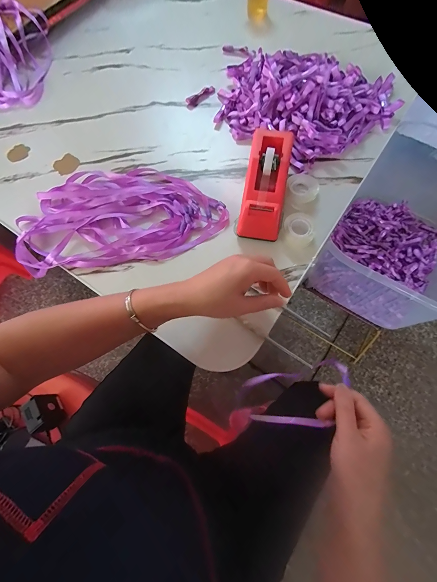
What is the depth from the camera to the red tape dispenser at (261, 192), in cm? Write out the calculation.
Edge pixels: (273, 130), (256, 239)
True size parallel to the image plane: about 16.4 cm
Size in the image = sqrt((273 - 256)^2 + (239 - 130)^2) = 110 px
Focal length: about 250 px
Depth = focal length * true size / size in the image = 250 * 16.4 / 110 = 37.3 cm
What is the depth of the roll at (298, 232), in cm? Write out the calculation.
Edge pixels: (298, 212), (298, 248)
True size parallel to the image plane: about 5.2 cm
Size in the image = 248 - 212 = 36 px
Depth = focal length * true size / size in the image = 250 * 5.2 / 36 = 36.1 cm
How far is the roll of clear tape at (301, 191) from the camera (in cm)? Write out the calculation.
Edge pixels: (302, 173), (302, 208)
True size parallel to the image plane: about 5.6 cm
Size in the image = 208 - 173 = 35 px
Depth = focal length * true size / size in the image = 250 * 5.6 / 35 = 40.0 cm
